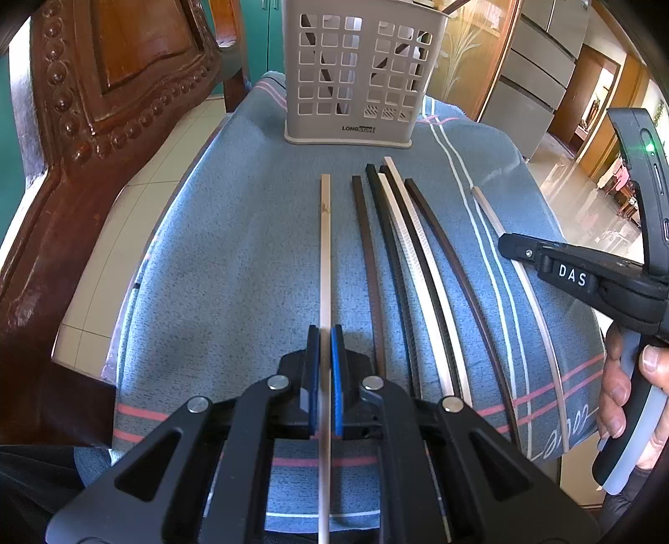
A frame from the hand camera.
The camera is separated from the blue towel seen at <230, 272> by 0.14 m.
Of the pale wooden chopstick seen at <325, 250> and the beige slotted utensil basket seen at <351, 84>, the one nearer the lens is the pale wooden chopstick.
Straight-line distance, the pale wooden chopstick seen at <325, 250> to point <183, 209>: 0.10 m.
